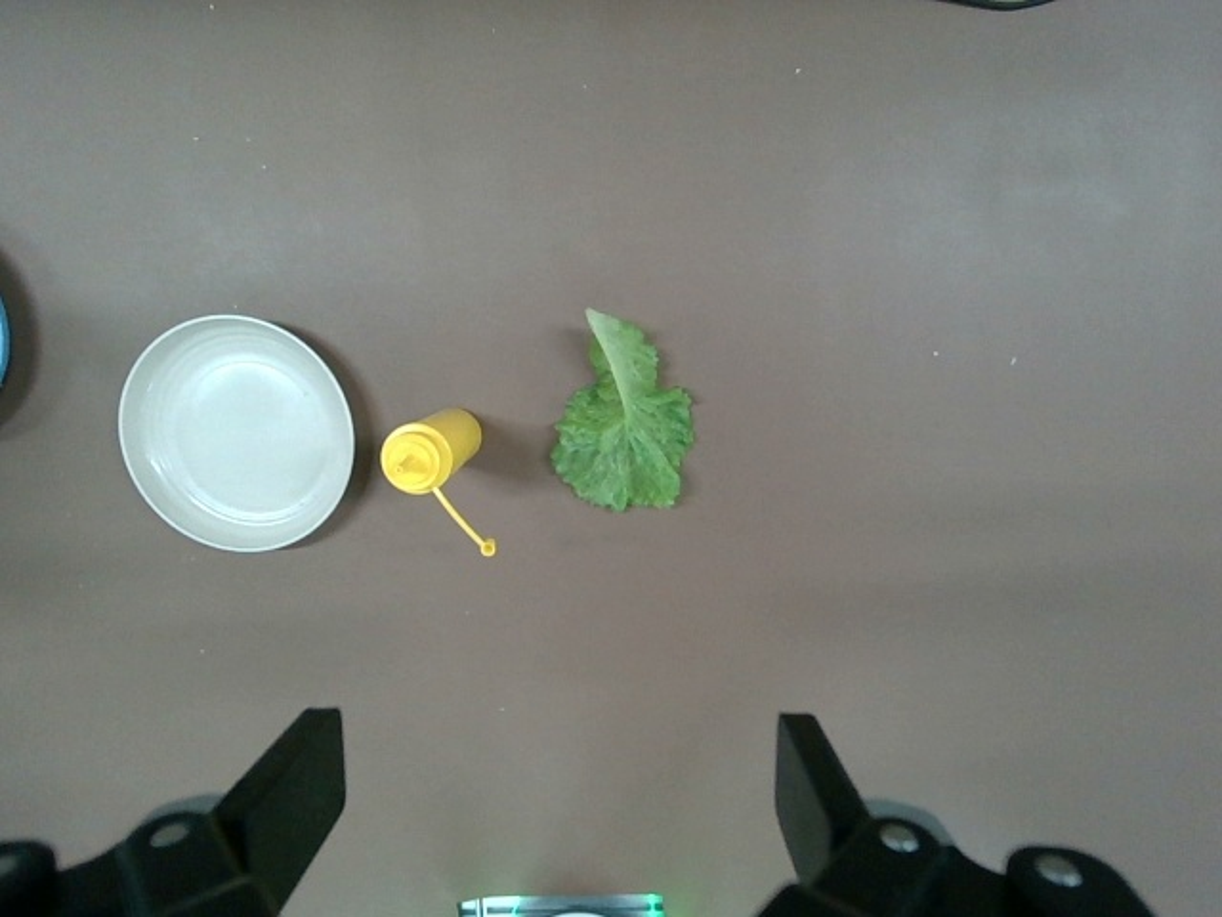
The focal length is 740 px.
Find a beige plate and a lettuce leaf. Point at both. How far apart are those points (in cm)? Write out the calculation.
Beige plate: at (237, 434), depth ≈ 63.0 cm
Lettuce leaf: at (625, 425), depth ≈ 60.2 cm
Gap across the image ≈ 33.2 cm
Depth gap = 63.0 - 60.2 = 2.8 cm
Total distance = √(gap across the image² + depth gap²) = √(33.2² + 2.8²) = 33.3 cm
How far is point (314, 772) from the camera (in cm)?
13.6
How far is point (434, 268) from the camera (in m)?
0.61
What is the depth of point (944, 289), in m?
0.60
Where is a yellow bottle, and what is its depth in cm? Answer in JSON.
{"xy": [430, 453], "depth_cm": 48.3}
